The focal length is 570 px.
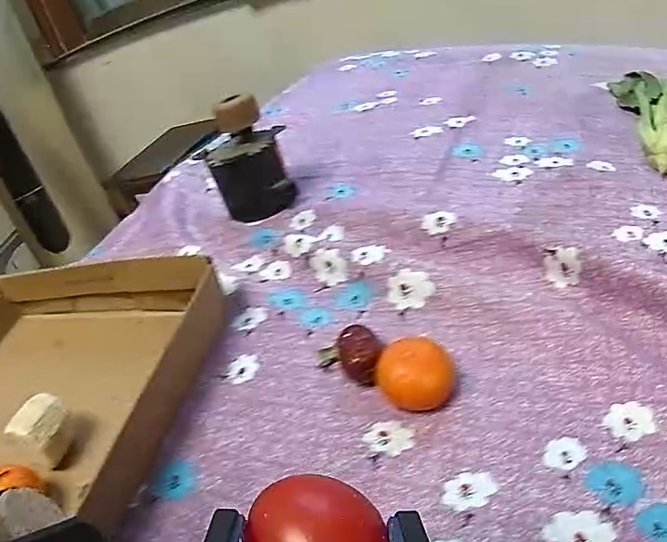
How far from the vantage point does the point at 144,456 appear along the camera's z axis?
251 millimetres

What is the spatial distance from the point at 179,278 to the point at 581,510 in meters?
0.256

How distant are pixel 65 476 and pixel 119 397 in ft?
0.185

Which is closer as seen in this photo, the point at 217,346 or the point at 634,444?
the point at 634,444

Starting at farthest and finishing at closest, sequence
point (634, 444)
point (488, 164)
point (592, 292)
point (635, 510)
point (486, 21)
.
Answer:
point (486, 21), point (488, 164), point (592, 292), point (634, 444), point (635, 510)

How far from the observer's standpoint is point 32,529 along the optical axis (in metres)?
0.144

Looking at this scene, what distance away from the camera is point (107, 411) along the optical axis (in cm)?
29.1

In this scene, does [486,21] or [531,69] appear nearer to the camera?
[531,69]

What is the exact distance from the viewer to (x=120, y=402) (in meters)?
0.295

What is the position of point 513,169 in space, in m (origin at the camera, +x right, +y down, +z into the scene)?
(0.130, -0.077, 0.398)

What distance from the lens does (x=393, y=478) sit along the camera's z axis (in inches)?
8.51

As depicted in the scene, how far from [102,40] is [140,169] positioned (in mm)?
586

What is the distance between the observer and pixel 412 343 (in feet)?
0.804

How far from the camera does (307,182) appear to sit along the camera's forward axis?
0.464m

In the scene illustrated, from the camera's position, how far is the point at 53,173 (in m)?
1.810

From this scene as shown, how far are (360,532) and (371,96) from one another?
1.849 feet

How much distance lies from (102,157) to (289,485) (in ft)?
7.314

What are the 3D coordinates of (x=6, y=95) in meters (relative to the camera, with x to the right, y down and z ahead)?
(-1.064, -0.634, 1.622)

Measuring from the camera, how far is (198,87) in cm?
170.9

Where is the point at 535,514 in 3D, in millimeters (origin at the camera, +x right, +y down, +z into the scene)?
(76, 86, 186)

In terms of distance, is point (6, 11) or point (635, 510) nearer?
point (635, 510)

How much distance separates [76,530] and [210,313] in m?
0.185

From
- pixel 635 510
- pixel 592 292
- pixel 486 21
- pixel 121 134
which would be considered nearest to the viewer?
pixel 635 510
